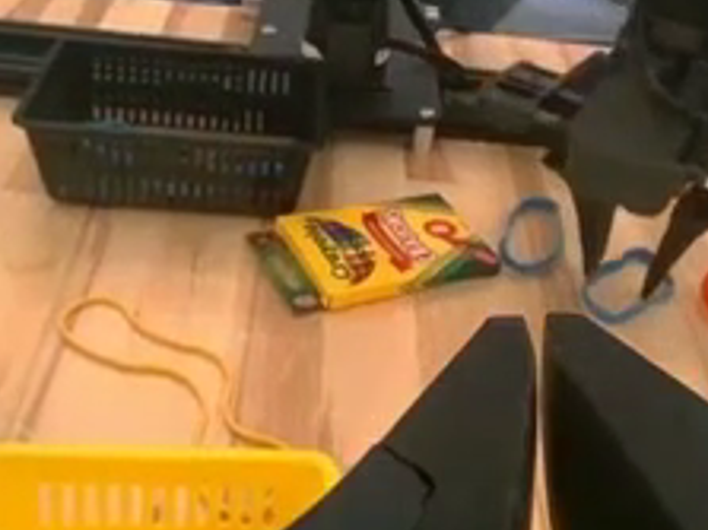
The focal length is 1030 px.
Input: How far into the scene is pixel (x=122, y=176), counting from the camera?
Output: 21.5 in
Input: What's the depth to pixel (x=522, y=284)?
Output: 21.3 in
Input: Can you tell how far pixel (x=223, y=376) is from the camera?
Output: 18.2 in
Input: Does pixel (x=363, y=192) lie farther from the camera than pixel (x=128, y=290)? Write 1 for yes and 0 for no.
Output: 1
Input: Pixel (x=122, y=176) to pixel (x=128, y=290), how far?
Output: 2.8 in
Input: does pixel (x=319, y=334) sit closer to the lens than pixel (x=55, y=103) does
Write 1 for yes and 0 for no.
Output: 1
